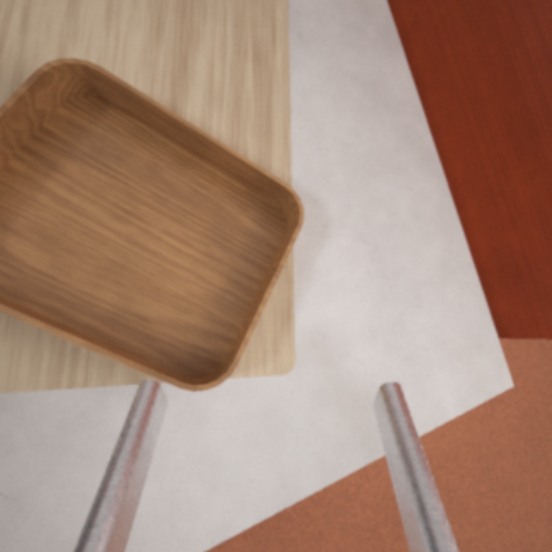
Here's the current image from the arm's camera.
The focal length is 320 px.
[request] is the tray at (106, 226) on the gripper's right side
[reply] no
[request] I need the approach-axis distance from the fingertips to the tray. A rough figure will do. Tell me briefly.
[reply] Something like 0.12 m.
[request] If the hand keeps moving straight where it points, how far until the fingertips are level with the surface at (367, 55)? A rough figure will do. Tell me briefly.
[reply] 0.34 m.
[request] Is the surface at (169, 63) on the left or right of the gripper as seen in the photo? Tell me briefly.
[reply] Left for the surface at (169, 63).
[request] Going 0.5 m along the direction the fingers point: short of the surface at (169, 63) still?
[reply] no
